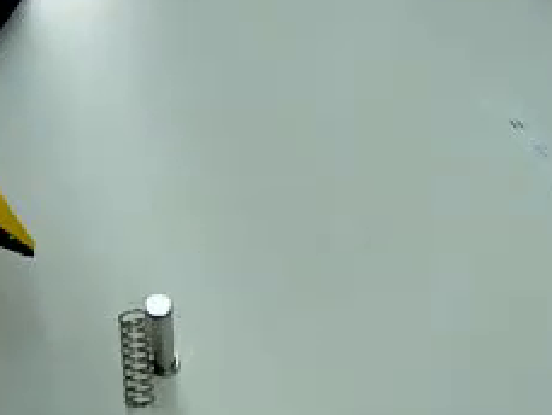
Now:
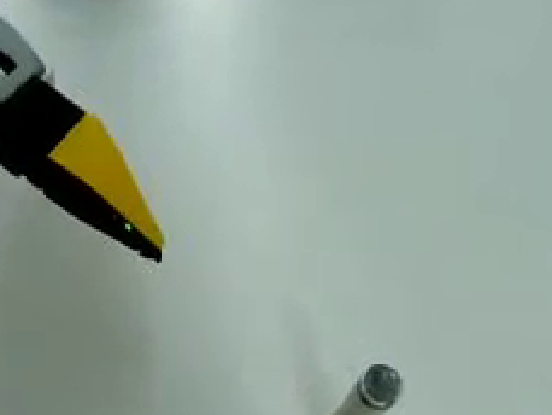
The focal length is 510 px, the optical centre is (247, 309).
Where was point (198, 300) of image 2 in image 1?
[76, 285]
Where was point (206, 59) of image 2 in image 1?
[70, 113]
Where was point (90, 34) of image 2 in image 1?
out of view
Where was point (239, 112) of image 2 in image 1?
[96, 150]
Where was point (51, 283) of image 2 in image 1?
out of view
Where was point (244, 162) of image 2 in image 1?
[101, 187]
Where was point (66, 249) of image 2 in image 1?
out of view
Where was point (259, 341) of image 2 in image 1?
[118, 305]
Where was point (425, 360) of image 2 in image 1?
[239, 301]
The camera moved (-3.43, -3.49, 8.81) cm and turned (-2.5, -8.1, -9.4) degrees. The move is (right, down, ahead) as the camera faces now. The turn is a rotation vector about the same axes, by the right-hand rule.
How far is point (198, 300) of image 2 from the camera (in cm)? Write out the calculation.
Same point in image 1: (76, 285)
Lens distortion: too large to triangulate
Depth by eye ~ 20.3 cm
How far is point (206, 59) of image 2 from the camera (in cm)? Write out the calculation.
Same point in image 1: (70, 113)
Lens distortion: too large to triangulate
Depth by eye ~ 28.5 cm
